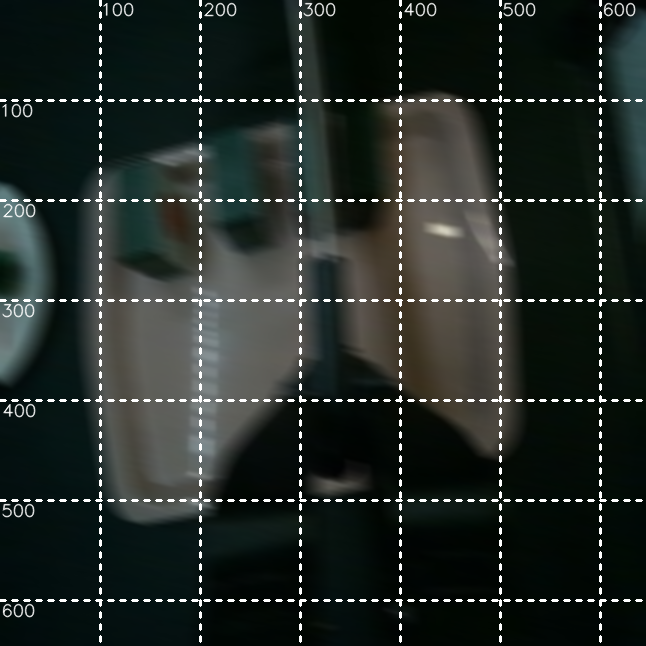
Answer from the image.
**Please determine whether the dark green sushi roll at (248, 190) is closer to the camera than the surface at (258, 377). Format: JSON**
{"result": true}

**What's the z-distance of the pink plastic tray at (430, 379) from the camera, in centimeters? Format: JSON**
{"result_cm": 20.8}

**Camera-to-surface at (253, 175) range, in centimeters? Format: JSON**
{"result_cm": 18.7}

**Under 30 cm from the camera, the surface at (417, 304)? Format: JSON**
{"result": true}

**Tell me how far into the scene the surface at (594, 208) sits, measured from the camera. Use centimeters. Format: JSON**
{"result_cm": 20.7}

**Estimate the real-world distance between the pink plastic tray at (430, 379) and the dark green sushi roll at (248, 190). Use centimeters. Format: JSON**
{"result_cm": 11.7}

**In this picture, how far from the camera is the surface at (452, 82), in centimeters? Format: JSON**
{"result_cm": 21.4}

